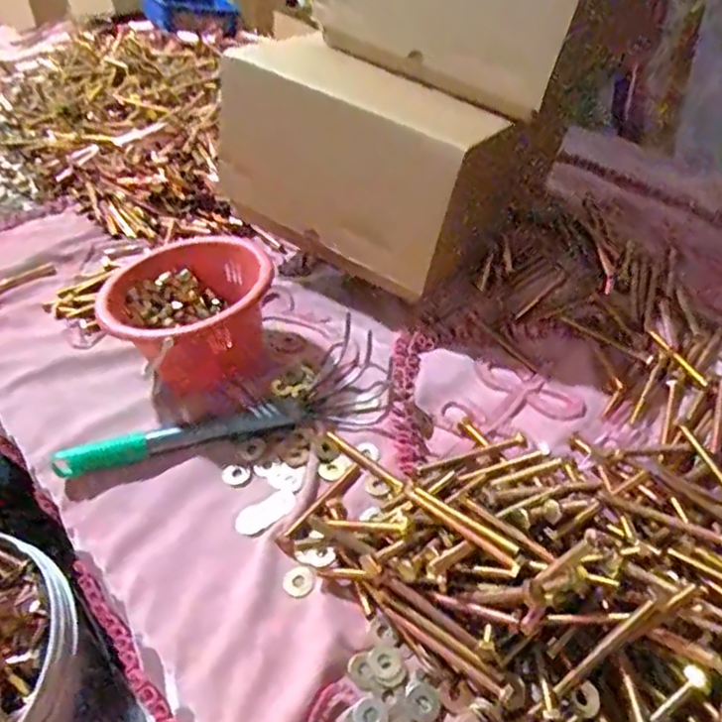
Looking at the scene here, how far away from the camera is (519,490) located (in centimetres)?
52.5

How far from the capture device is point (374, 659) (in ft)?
1.55

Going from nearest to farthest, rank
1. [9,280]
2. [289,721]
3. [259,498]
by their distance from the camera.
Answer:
[289,721]
[259,498]
[9,280]

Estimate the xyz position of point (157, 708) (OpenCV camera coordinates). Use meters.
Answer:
(-0.176, 0.299, 0.540)

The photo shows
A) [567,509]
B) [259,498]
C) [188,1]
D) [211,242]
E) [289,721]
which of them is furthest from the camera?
[188,1]

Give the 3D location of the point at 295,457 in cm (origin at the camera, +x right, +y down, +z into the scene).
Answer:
(-6.5, 9.5, 61.7)

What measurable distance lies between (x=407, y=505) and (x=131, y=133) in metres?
0.84

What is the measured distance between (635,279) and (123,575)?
0.65m

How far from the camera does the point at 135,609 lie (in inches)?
20.06

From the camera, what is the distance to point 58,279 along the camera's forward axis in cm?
84.2

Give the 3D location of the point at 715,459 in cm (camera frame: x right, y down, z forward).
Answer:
(32.9, 9.2, 58.2)

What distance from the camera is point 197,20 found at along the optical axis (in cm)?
139.8

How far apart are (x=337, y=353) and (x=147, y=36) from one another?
1.18 metres

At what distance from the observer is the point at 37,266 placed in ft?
2.76

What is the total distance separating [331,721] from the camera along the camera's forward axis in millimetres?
445

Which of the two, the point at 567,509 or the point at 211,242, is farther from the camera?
the point at 211,242

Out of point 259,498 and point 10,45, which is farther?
point 10,45

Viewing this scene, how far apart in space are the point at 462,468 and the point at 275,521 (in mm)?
178

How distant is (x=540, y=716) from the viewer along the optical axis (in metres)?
0.44

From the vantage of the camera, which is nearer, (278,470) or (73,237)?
(278,470)

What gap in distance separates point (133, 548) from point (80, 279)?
0.42m

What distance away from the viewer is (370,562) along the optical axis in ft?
1.57

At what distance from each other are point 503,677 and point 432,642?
0.179ft
